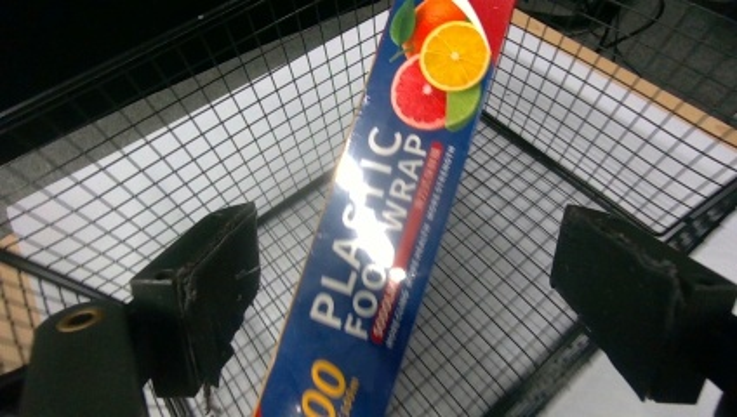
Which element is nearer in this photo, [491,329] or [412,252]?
[412,252]

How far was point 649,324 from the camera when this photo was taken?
6.5 cm

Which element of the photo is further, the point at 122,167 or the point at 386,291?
the point at 122,167

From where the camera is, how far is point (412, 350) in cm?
24.0

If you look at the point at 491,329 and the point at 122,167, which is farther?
the point at 122,167

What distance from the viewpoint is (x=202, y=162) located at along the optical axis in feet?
1.087

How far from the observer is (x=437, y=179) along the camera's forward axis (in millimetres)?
155

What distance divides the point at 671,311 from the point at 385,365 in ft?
0.353

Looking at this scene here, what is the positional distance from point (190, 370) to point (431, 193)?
11.3 centimetres

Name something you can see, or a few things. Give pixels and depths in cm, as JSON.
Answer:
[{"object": "plastic wrap box", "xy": [383, 235], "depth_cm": 15.4}]

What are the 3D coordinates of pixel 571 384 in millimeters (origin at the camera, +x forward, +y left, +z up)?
(219, -119, -103)

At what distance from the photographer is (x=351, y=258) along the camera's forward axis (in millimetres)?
155

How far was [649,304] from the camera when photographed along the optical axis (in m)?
0.065

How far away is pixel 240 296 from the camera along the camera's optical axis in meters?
0.077

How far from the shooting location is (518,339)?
238 millimetres

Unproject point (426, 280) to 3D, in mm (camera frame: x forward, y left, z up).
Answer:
(151, -23, -29)

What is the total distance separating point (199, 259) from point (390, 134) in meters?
0.112

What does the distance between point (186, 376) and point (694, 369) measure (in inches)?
3.31
